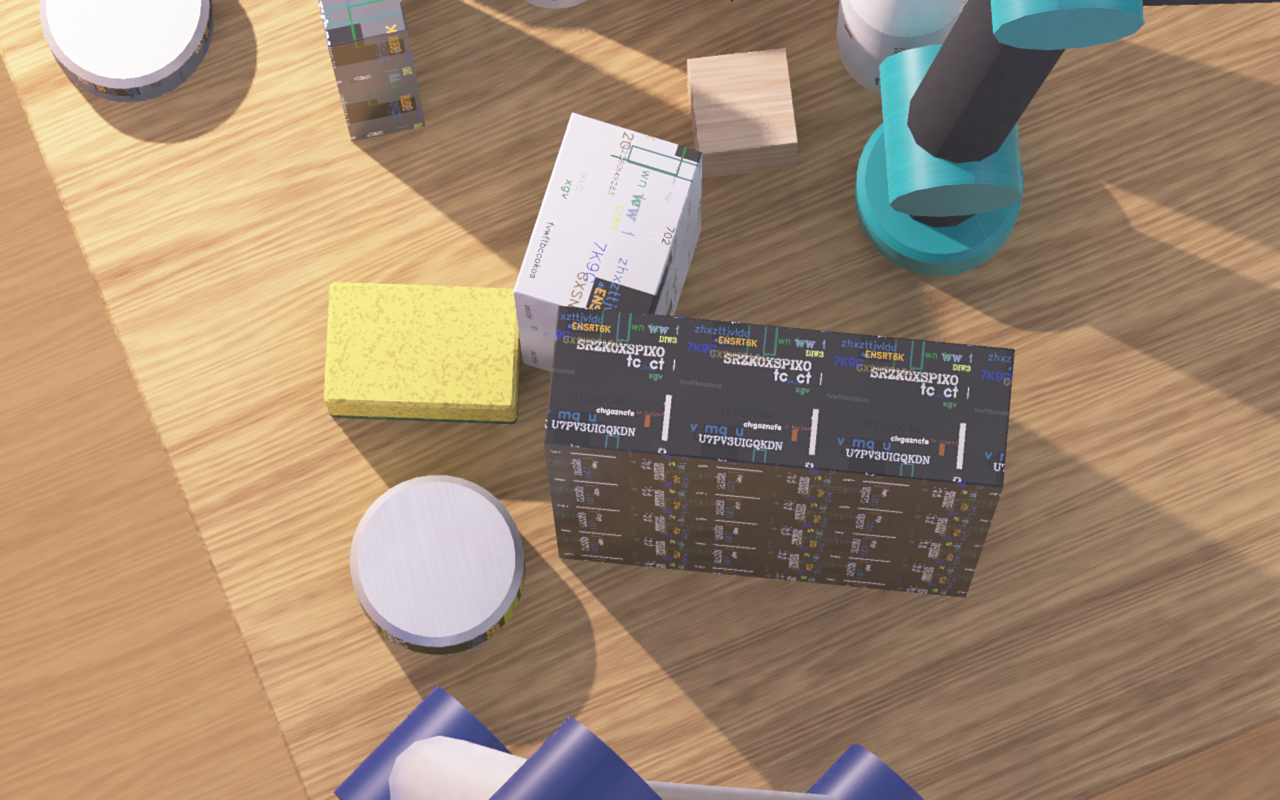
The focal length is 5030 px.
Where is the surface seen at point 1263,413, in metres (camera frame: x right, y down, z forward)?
(0.310, 0.007, 2.498)

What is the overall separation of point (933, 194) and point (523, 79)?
0.26 meters

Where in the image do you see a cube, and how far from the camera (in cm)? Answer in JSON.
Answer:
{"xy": [742, 112], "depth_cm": 248.1}

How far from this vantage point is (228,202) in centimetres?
252.4

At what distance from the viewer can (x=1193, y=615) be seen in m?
2.48

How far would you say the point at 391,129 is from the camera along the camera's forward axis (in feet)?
8.28

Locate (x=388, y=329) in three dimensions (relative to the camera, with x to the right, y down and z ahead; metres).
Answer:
(-0.124, -0.035, 2.470)

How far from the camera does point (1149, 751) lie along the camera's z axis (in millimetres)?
2464

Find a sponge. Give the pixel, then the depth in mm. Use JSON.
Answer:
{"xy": [422, 353], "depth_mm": 2468}

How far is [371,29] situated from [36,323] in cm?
87.8

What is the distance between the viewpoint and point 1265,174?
8.276 ft

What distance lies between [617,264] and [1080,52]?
31.7 cm

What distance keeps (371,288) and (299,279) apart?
0.06 m

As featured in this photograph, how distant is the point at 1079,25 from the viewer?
210.1 cm

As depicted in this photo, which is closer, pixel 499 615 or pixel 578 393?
pixel 578 393

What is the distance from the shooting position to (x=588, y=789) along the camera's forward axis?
1.95m

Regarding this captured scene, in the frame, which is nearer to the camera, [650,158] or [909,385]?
[909,385]

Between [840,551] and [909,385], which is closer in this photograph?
[909,385]

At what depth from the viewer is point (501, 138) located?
2.53 m
